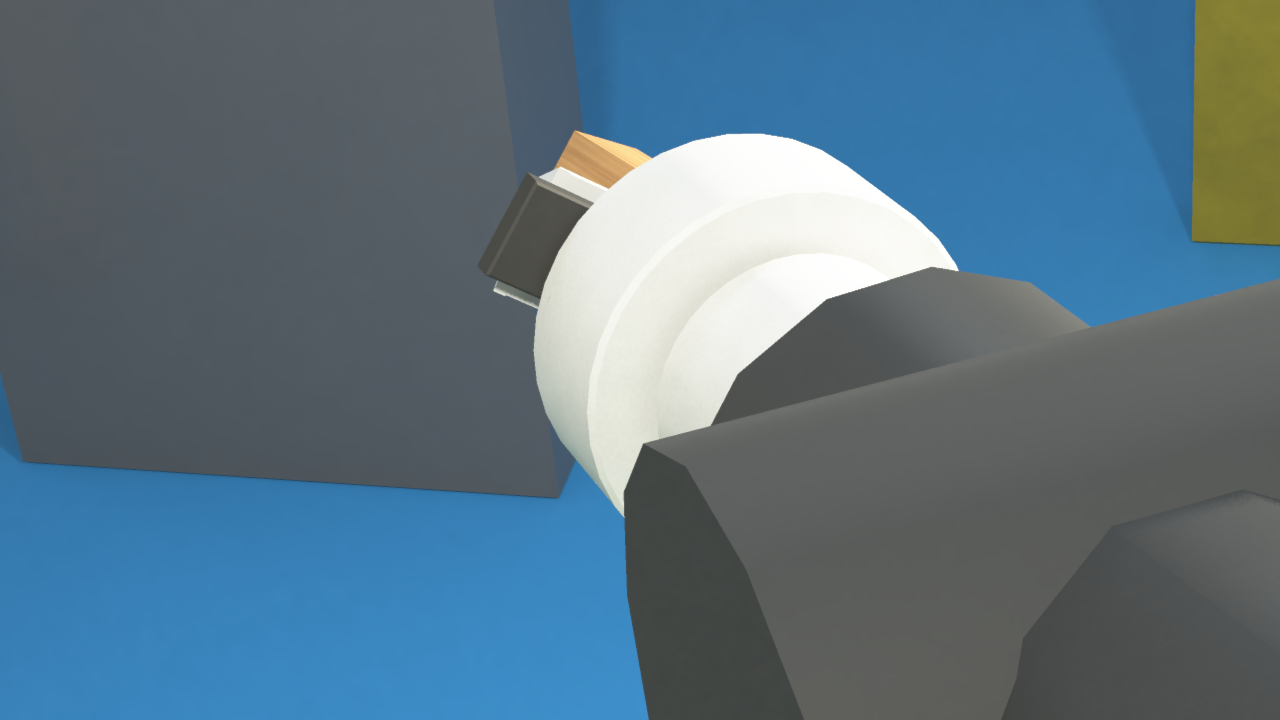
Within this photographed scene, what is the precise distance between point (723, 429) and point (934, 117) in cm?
231.3

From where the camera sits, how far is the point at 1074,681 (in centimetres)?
33.1

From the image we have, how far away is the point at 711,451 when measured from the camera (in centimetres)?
37.5

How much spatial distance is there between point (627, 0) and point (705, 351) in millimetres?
2480

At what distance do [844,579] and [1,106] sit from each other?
1.871m

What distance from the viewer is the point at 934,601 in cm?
34.9

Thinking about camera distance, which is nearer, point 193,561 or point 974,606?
point 974,606

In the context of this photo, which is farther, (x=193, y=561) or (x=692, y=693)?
(x=193, y=561)

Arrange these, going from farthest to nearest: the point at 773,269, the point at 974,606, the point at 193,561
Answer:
the point at 193,561
the point at 773,269
the point at 974,606

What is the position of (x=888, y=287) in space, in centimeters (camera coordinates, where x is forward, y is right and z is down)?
(44.1, 3.8, -1.1)

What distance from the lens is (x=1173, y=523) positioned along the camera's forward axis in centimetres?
35.3

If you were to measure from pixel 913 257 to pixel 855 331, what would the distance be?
0.248 ft

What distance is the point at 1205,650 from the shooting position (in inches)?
12.57

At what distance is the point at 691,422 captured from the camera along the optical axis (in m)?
0.478

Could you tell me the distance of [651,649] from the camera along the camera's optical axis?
16.56 inches

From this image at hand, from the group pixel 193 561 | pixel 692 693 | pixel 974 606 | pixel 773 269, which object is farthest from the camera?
pixel 193 561

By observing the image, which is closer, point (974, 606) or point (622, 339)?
point (974, 606)

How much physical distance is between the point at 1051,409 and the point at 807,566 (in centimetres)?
4.3

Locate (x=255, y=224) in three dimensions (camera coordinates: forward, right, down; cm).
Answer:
(214.8, -28.3, -10.0)

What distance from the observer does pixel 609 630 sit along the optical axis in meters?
2.091

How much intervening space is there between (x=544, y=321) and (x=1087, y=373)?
6.08 inches

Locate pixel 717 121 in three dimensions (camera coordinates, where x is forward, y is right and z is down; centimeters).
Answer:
(270.6, 7.2, -22.2)

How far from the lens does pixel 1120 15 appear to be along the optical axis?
2.809 m
